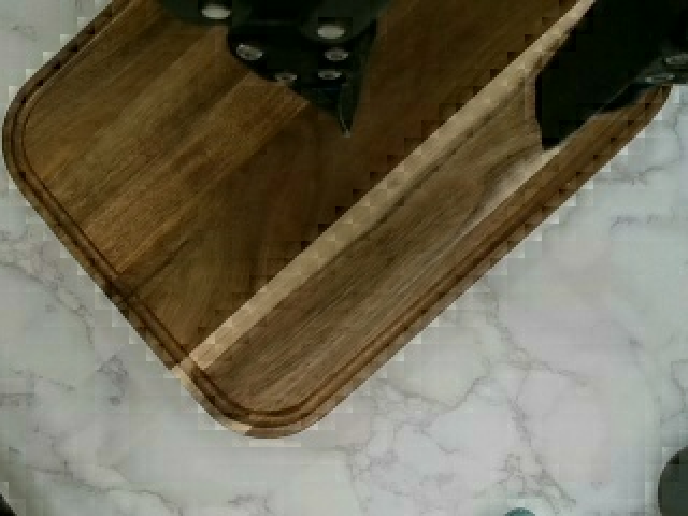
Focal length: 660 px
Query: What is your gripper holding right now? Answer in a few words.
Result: Nothing, it's empty.
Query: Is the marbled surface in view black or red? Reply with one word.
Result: White.
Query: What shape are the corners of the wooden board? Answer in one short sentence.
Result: The board's visible corners are rounded.
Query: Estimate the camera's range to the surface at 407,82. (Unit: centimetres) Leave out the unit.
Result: 43.9
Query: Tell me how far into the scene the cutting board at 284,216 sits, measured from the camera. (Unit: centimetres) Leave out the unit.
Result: 43.6
